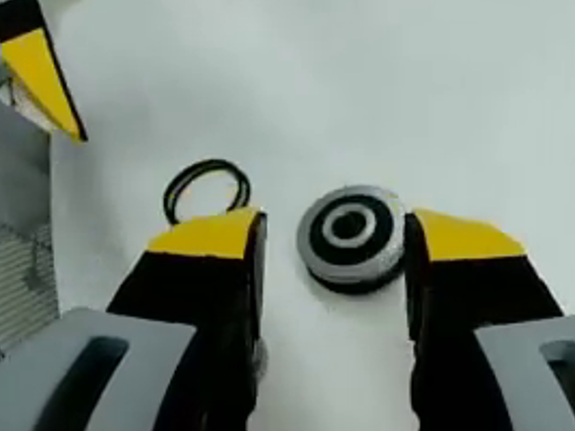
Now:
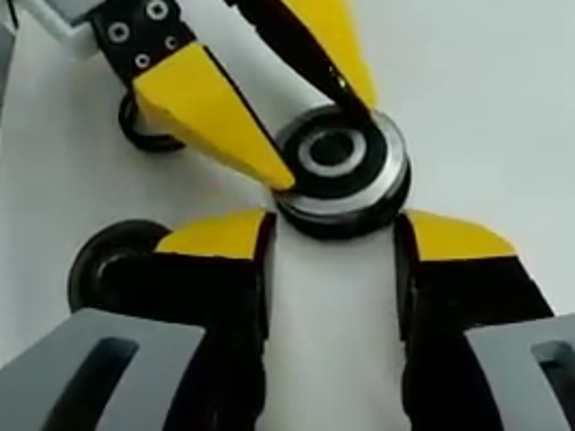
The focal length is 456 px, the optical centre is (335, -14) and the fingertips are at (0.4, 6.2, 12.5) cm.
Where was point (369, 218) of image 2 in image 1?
[381, 278]
